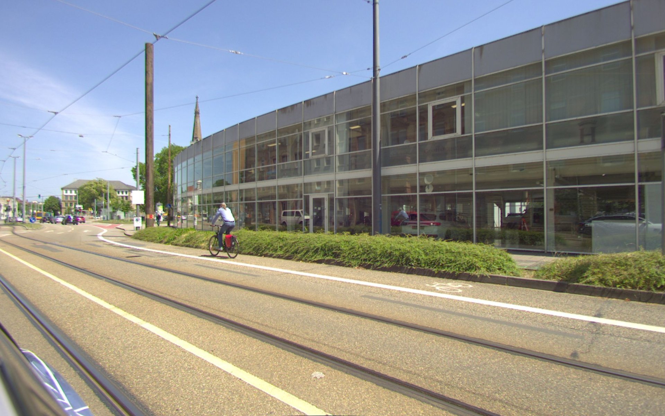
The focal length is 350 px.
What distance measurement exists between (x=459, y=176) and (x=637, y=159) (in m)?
5.38

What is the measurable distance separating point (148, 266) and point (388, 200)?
10.0 metres

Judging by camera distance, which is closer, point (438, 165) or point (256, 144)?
point (438, 165)

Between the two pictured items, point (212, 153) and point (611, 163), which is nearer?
point (611, 163)

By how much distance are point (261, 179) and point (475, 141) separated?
43.8 feet

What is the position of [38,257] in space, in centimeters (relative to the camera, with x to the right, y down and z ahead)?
(-1037, 178, 1243)

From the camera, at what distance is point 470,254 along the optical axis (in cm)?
787

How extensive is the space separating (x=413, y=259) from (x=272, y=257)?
5.19m

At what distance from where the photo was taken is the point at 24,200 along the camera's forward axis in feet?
186

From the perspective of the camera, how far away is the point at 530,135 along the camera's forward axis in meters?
11.1

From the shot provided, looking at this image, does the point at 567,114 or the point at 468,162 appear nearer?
the point at 567,114

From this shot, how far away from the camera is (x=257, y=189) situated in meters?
20.9

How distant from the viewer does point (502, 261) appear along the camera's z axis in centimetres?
759

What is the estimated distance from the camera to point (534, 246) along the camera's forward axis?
11049mm

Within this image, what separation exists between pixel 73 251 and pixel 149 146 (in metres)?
10.5

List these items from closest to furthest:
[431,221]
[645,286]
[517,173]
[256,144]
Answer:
[645,286] → [517,173] → [431,221] → [256,144]

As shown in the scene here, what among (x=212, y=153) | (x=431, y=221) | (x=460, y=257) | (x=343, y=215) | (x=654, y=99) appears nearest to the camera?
(x=460, y=257)

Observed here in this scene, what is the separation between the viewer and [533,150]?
11.0m

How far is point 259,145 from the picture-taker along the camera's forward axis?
22558 mm

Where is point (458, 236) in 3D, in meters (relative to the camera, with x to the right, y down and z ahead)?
(5.76, 1.26, 15.14)

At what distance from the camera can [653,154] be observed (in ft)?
32.0

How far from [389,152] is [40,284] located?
12.1 m

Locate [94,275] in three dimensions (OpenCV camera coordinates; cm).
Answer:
(-582, 165, 863)
